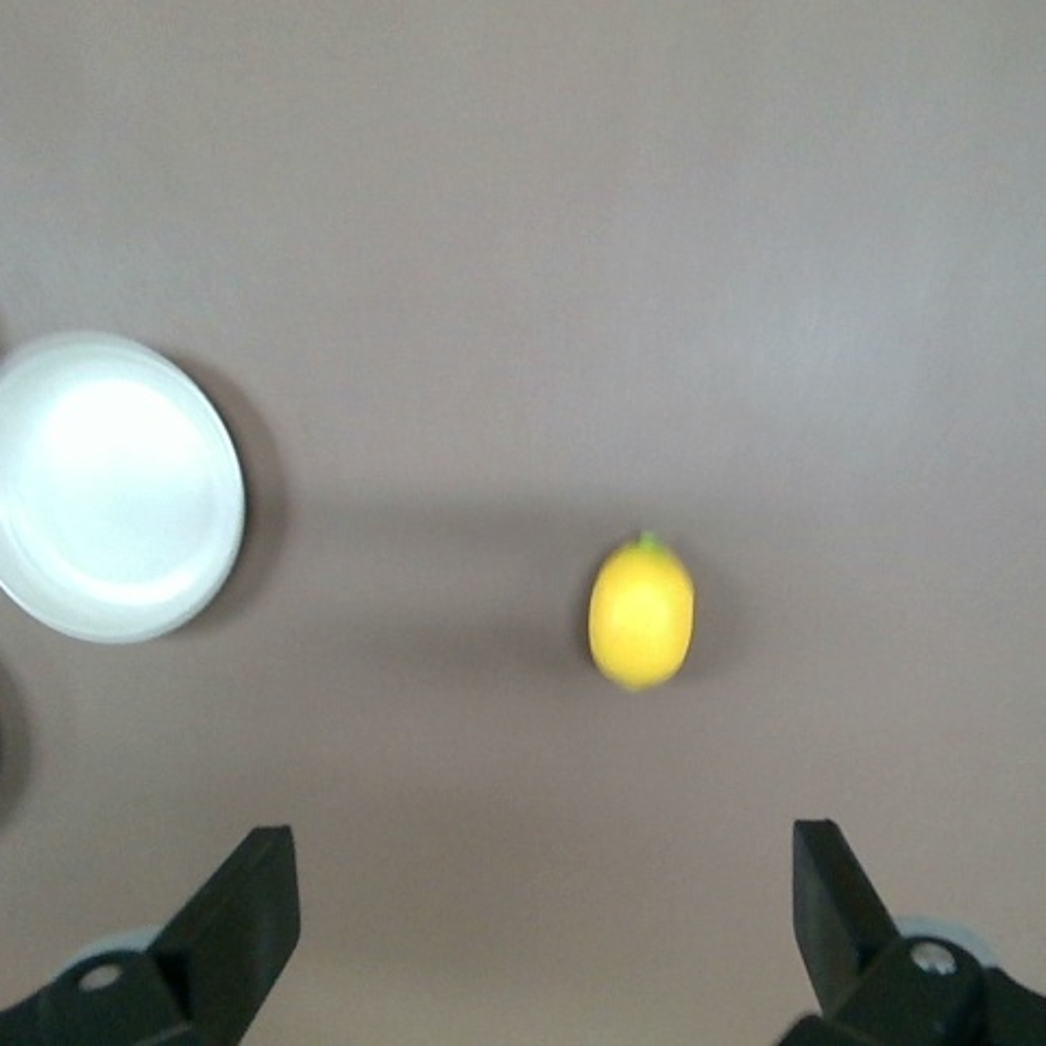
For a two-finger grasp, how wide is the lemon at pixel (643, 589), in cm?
Best guess: 5.8 cm.

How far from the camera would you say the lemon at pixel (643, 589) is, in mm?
It's roughly 463 mm from the lens.

